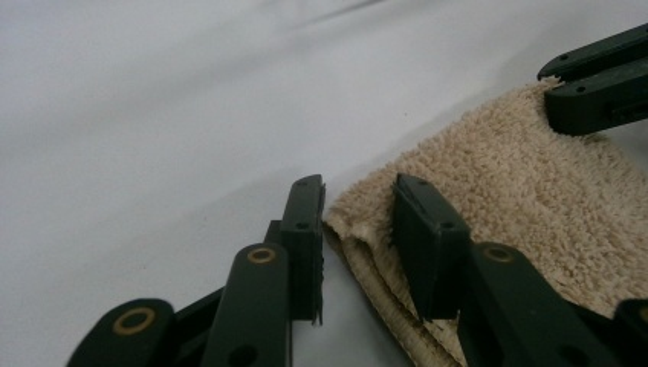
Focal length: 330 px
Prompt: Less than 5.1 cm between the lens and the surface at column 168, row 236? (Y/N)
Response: N

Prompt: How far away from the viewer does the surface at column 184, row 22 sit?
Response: Somewhere near 0.143 m.

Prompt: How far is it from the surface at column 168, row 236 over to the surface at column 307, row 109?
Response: About 0.071 m, straight-line.

